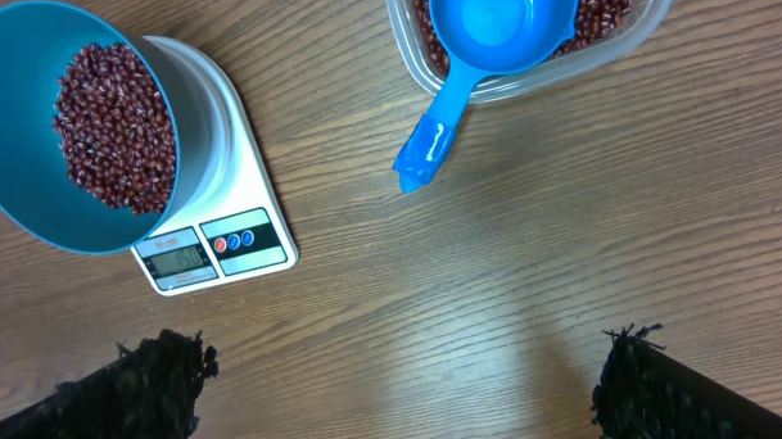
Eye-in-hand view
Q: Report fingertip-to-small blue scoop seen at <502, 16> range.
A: 0.239 meters in a straight line.
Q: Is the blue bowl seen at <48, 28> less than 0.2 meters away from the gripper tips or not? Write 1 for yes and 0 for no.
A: 0
